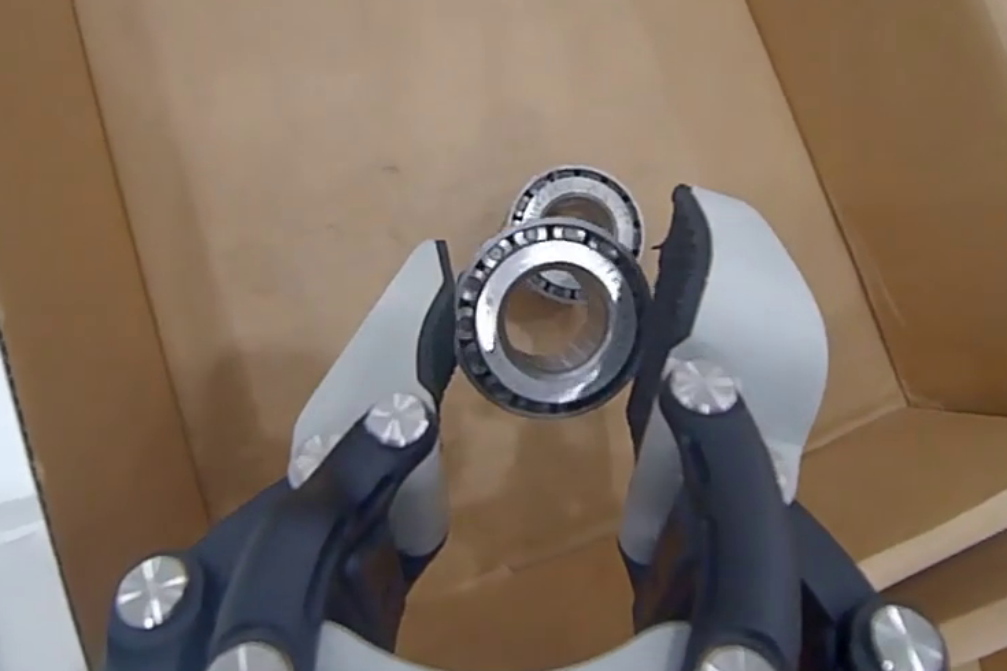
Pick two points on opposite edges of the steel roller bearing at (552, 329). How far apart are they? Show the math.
Actual span ≈ 3.7 cm
Endpoints: (552, 218), (552, 416)
Apparent span = 416 - 218 = 198 px
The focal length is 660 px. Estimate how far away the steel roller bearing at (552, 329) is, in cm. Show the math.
Distance = focal length * actual span / apparent span = 660 * 3.7 / 198 = 12.3 cm
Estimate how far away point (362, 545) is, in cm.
7.8
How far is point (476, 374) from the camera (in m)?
0.121
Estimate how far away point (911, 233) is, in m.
0.171
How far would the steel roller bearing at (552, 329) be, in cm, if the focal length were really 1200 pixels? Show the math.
Distance = focal length * actual span / apparent span = 1200 * 3.7 / 198 = 22.4 cm
